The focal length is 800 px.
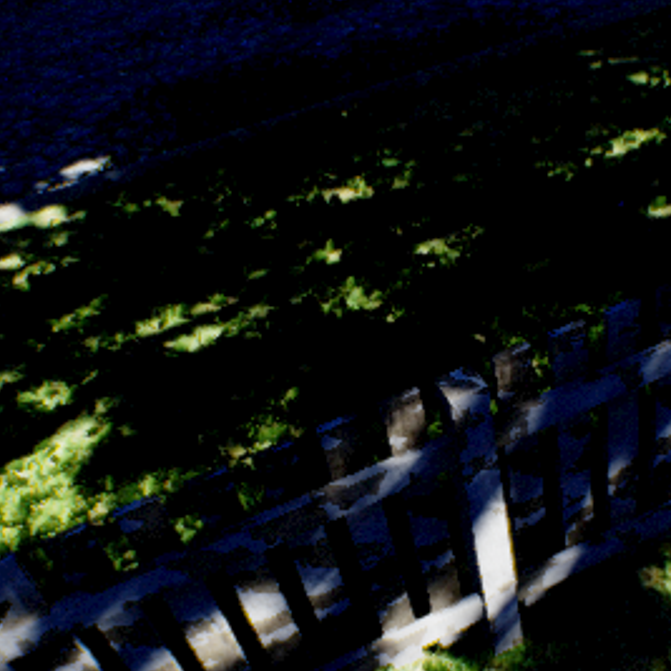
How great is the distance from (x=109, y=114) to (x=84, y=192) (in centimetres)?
187

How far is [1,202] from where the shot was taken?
7915 millimetres

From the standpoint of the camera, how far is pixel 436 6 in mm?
10245

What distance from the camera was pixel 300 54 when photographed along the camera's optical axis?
9780 mm

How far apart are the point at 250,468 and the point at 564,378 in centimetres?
209

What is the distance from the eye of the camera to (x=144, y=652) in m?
2.45

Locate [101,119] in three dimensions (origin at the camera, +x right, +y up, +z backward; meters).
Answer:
(-2.50, 2.31, -9.31)

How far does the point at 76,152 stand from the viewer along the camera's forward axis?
8612mm

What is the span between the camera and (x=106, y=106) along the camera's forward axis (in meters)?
9.64

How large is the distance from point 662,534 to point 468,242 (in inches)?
111

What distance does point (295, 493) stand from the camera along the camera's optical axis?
91.9 inches

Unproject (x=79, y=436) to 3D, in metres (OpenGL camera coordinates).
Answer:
(-1.44, -0.59, -4.70)

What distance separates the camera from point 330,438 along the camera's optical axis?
2.27m

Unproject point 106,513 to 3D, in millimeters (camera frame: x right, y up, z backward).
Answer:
(-1113, -900, -4041)

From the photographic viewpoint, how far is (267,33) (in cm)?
1076
